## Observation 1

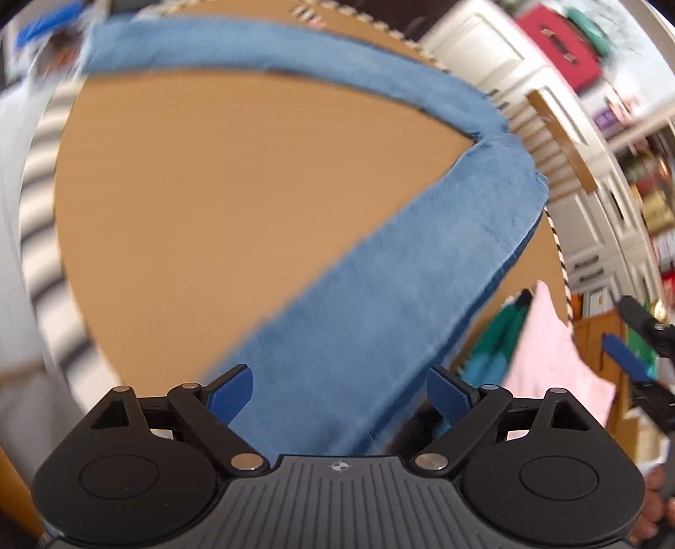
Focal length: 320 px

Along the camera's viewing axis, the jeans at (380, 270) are 0.252 metres out.
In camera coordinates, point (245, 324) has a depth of 0.187 metres.
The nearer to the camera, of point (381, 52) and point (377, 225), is point (377, 225).
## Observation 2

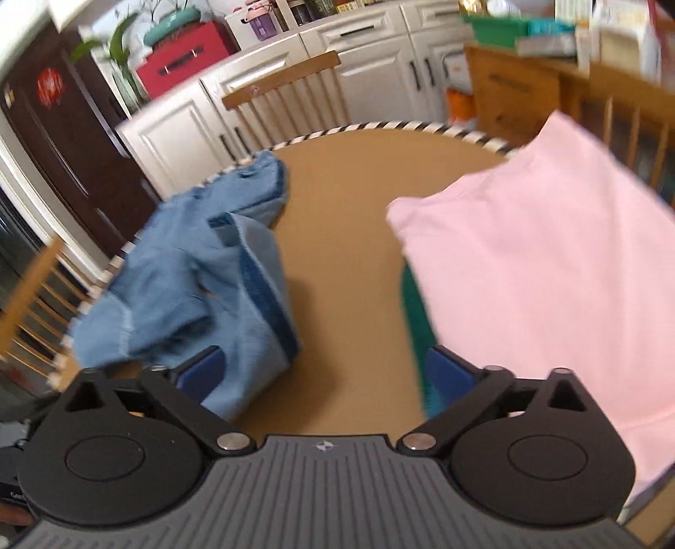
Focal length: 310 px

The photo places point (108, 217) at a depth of 1.706 metres.
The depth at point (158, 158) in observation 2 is 1.144 metres.
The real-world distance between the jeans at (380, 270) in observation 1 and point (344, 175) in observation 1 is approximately 0.097 metres.
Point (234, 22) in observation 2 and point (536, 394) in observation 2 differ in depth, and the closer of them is point (536, 394) in observation 2.
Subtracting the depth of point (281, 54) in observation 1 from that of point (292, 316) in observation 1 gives -0.068 metres.
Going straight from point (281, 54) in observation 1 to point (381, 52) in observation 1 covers 0.230 metres.
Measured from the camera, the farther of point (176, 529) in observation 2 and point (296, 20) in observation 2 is point (296, 20) in observation 2.
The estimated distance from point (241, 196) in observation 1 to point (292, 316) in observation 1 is 0.095 metres.
